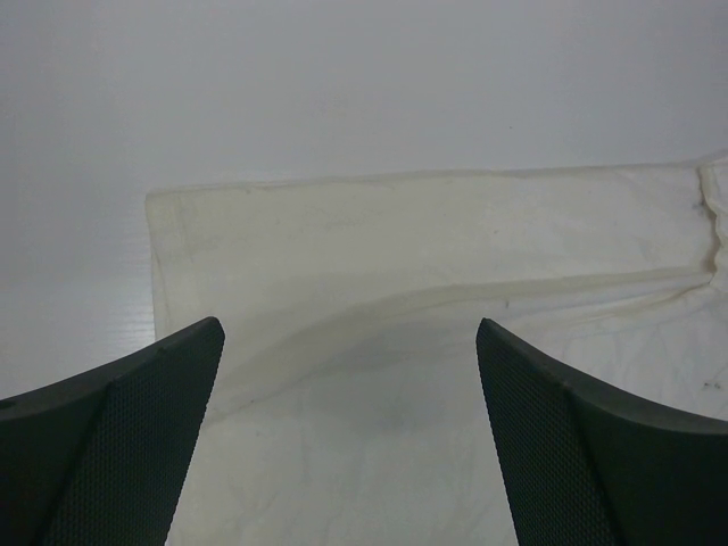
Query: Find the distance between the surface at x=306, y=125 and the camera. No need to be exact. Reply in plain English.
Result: The surface at x=306, y=125 lies at roughly 32 cm from the camera.
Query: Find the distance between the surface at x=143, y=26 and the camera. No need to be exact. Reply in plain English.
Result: The surface at x=143, y=26 lies at roughly 31 cm from the camera.
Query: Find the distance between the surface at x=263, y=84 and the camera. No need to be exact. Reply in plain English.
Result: The surface at x=263, y=84 lies at roughly 32 cm from the camera.
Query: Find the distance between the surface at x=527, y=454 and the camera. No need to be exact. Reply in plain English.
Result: The surface at x=527, y=454 lies at roughly 10 cm from the camera.
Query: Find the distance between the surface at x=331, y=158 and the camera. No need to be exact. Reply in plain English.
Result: The surface at x=331, y=158 lies at roughly 32 cm from the camera.
